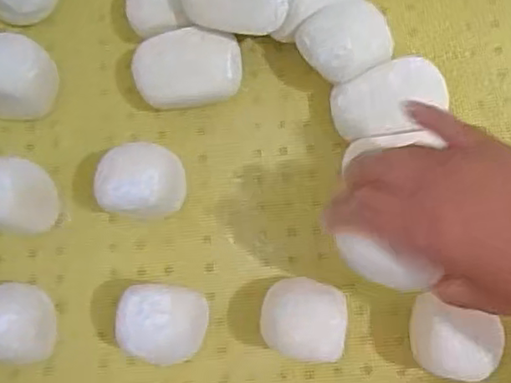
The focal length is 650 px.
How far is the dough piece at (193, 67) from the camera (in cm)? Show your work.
Edges: (130, 66), (242, 66)
True span ~ 8.0 cm
Span in the image = 242 - 130 = 112 px
Depth = focal length * true span / span in the image = 650 * 8.0 / 112 = 46.4 cm
